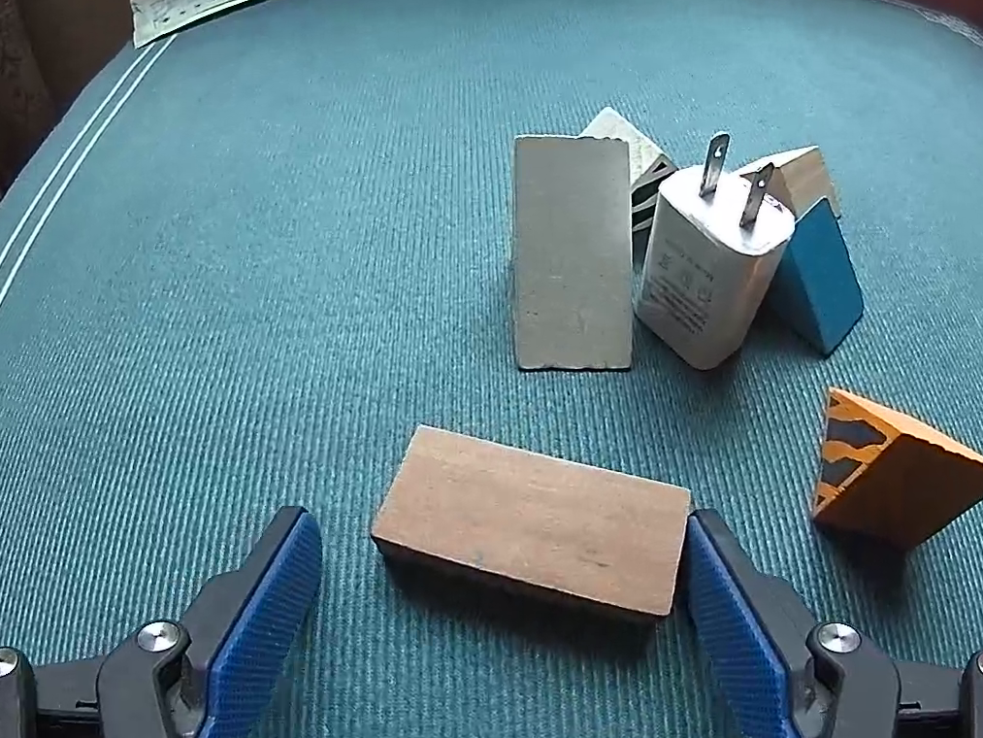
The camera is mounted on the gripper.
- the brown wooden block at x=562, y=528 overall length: 5.8 cm
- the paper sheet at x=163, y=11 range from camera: 34.0 cm
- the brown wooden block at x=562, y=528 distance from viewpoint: 11.0 cm
